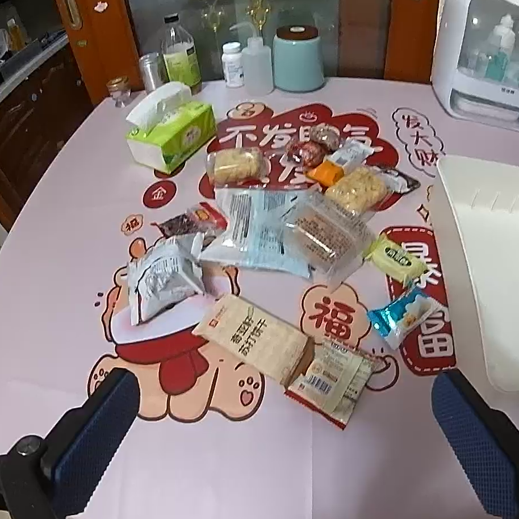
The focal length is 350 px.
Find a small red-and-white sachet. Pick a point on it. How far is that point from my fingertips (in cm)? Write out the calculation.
Where the fingertips would meet: pixel (281, 364), depth ≈ 13.1 cm
Small red-and-white sachet: pixel (330, 388), depth ≈ 32.7 cm
Ahead = object depth - fingertip depth = 32.7 - 13.1 = 19.6 cm
Right of the fingertips ≈ 4.8 cm
Down from the fingertips ≈ 7.8 cm
Straight-line distance = sqrt(ahead^2 + right^2 + down^2) = sqrt(19.6^2 + 4.8^2 + 7.8^2) = 21.6 cm
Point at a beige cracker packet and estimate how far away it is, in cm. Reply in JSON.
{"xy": [253, 337], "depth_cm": 36.4}
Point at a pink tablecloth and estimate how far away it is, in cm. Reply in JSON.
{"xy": [227, 456], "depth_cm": 30.8}
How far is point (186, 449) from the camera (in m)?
0.312
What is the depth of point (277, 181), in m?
0.516
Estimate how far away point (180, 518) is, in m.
0.270
